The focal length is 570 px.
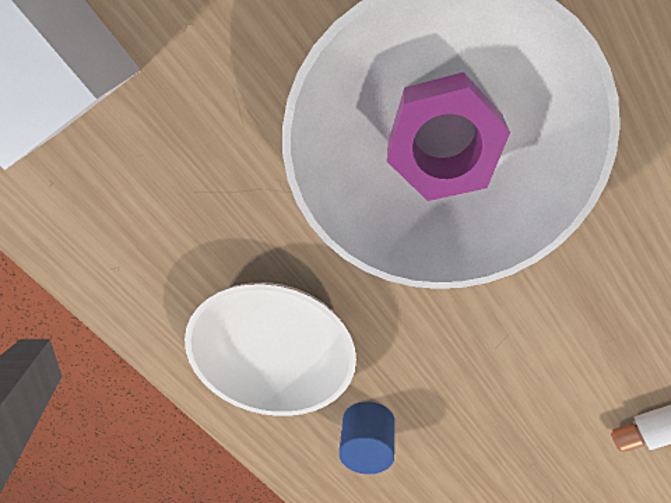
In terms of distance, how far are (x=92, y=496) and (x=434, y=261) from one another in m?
1.810

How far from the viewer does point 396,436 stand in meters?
0.321

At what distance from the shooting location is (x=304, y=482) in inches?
13.79

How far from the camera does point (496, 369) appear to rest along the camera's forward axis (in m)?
0.288

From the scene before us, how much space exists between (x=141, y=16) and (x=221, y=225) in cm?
9.0

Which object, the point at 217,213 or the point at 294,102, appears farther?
the point at 217,213

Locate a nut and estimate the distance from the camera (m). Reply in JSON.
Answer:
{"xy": [460, 165], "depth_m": 0.216}

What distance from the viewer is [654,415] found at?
28.3cm

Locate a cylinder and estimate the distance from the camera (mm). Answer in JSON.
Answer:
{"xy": [368, 438], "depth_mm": 287}

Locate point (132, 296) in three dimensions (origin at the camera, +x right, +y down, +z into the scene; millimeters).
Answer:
(-101, 22, 287)

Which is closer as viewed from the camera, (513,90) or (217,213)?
(513,90)

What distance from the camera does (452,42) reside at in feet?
0.668

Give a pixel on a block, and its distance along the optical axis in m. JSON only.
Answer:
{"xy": [11, 66], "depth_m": 0.190}

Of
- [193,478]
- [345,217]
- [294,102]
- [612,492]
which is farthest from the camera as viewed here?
[193,478]

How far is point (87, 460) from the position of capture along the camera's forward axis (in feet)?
5.318

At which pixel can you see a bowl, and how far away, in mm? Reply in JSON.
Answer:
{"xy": [522, 83], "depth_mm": 208}

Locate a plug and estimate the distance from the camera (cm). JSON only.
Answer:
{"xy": [663, 426], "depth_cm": 27.8}

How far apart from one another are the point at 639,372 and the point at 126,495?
1.730m

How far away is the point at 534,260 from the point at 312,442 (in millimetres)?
179

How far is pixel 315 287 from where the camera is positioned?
0.893 ft

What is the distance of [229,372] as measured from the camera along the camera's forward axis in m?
0.294

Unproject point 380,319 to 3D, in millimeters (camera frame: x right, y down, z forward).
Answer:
(22, 33, 278)
